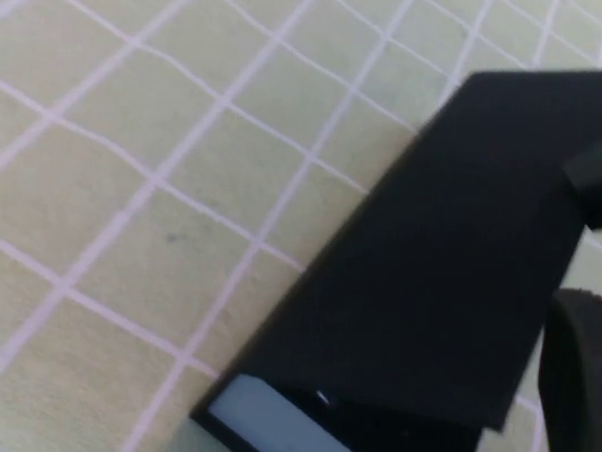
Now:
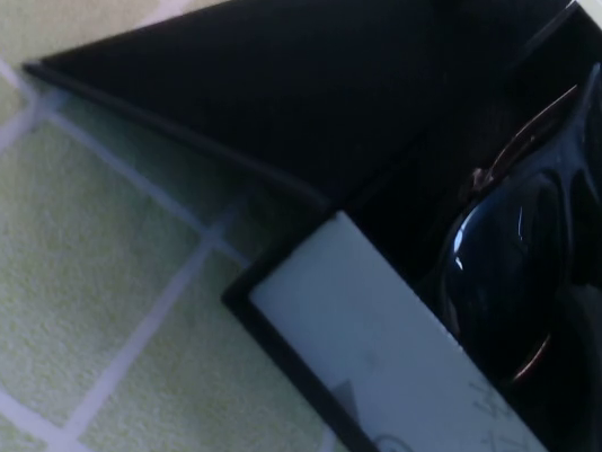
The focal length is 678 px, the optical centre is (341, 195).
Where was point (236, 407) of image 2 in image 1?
out of view
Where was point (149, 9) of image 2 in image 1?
[138, 187]
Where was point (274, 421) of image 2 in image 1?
out of view
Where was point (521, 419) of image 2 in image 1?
out of view
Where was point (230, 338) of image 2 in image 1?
[204, 434]
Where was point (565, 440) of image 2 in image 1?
on the gripper
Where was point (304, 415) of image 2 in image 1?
out of view
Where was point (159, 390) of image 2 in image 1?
out of view
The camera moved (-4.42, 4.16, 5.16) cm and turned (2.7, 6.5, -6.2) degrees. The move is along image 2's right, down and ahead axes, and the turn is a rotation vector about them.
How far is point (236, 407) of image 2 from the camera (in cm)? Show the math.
Same point in image 1: out of view, so can't triangulate
Depth by eye ~ 11.8 cm
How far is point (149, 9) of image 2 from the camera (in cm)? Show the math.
Same point in image 1: (138, 187)
Lens distortion: small
Without the rotation = (138, 187) rotated by (-2.7, -6.5, 6.2) degrees = (51, 192)
Disparity in y = 192 - 9 = 183 px
Pixels from centre = 192 - 195 = -3 px
Depth = (focal length * move down - pixels from centre * move ahead) / disparity = (678 * 4.16 - (-3) * 5.16) / 183 = (2820.48 - (-15.48)) / 183 = 2835.96 / 183 = 15.5 cm
